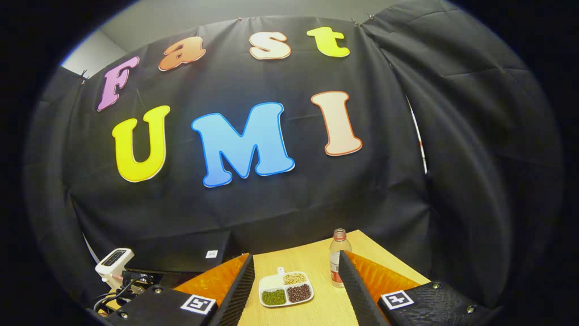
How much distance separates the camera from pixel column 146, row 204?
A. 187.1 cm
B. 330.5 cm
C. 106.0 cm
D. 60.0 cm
D

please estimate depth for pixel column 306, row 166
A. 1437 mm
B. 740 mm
B

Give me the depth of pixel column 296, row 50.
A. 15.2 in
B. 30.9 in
B

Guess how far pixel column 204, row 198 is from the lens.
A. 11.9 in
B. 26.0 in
B

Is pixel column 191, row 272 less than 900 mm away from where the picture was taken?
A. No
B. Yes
B

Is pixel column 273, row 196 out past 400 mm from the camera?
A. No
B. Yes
B

